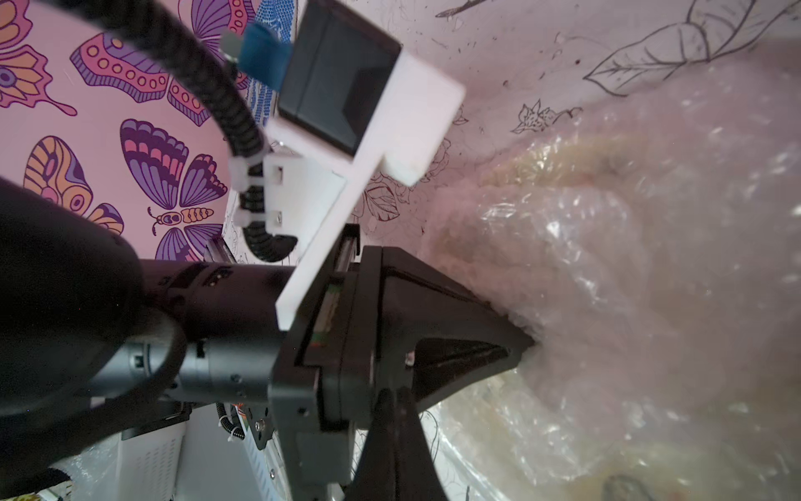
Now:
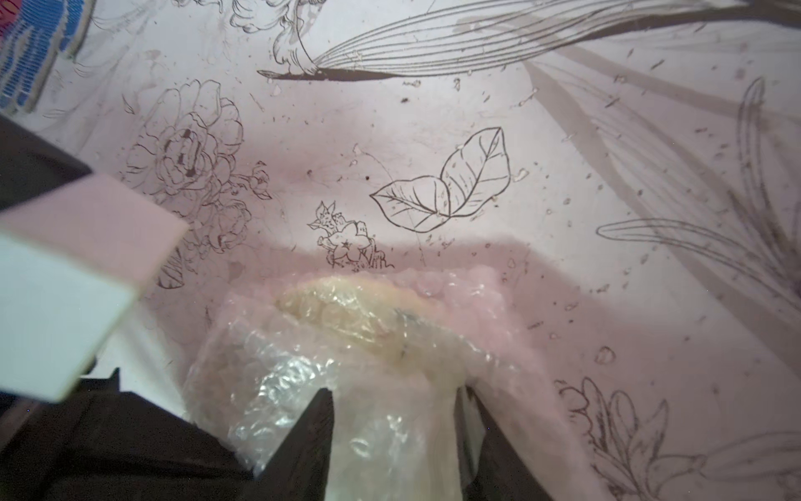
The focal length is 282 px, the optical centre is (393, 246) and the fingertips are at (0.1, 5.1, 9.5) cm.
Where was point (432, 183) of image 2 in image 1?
[674, 32]
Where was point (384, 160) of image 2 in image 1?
[599, 35]
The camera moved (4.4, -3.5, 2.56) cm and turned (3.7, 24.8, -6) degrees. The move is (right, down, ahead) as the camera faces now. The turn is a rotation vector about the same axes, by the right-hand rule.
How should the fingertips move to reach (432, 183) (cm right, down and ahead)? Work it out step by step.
In image 1: (674, 32)
Lens distortion: small
Without the rotation = (674, 32) rotated by (-3.7, -24.8, 6) degrees = (504, 124)
Shift in x = 504 - 432 = 72 px
Pixels from centre = 504 - 393 = 111 px
Depth = (focal length * move right - pixels from centre * move ahead) / shift = (282 * 4.4 - 111 * 2.56) / 72 = (1240.8 - 284.16) / 72 = 956.64 / 72 = 13.3 cm
Right of the camera: about 1.8 cm
Down from the camera: about -2.8 cm
From the fingertips = (right, down, depth) - fingertips = (1.8, -2.8, 13.3) - (0.1, 5.1, 9.5) = (1.7, -7.9, 3.8) cm
Would closing now pinch that exact spot? no
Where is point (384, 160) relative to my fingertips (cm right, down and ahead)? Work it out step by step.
In image 1: (599, 35)
Lens distortion: small
Without the rotation = (599, 35) rotated by (-3.7, -24.8, 6) degrees = (460, 109)
Shift in x = 460 - 384 = 76 px
Pixels from centre = 460 - 393 = 67 px
Depth = (focal length * move right - pixels from centre * move ahead) / shift = (282 * 4.4 - 67 * 2.56) / 76 = (1240.8 - 171.52) / 76 = 1069.28 / 76 = 14.1 cm
Right of the camera: about -0.5 cm
Down from the camera: about -4.0 cm
From the fingertips = (right, down, depth) - fingertips = (-0.5, -4.0, 14.1) - (0.1, 5.1, 9.5) = (-0.6, -9.1, 4.6) cm
Would closing now pinch that exact spot? no
